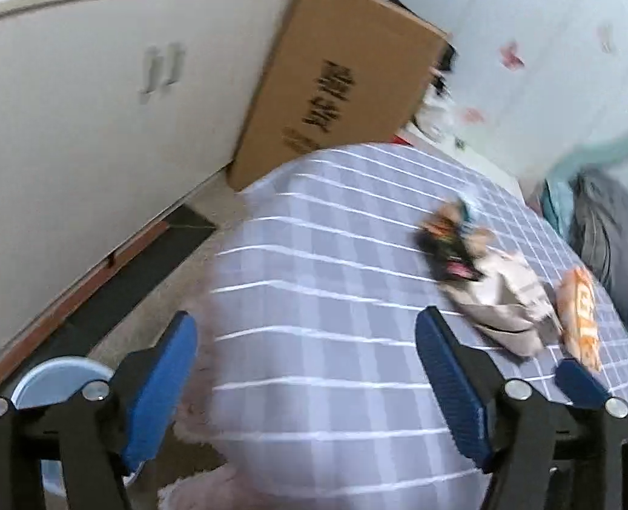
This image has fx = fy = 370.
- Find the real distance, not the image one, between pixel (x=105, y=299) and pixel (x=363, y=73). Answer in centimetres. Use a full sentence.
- The distance separating pixel (x=105, y=299) and pixel (x=363, y=73) is roughly 95.3 centimetres.
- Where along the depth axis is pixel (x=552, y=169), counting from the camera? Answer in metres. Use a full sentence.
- Looking through the camera, pixel (x=552, y=169) is about 1.523 metres away.
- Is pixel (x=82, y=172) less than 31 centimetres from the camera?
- No
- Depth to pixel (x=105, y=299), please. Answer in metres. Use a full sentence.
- Pixel (x=105, y=299) has a depth from the camera of 0.882 metres.
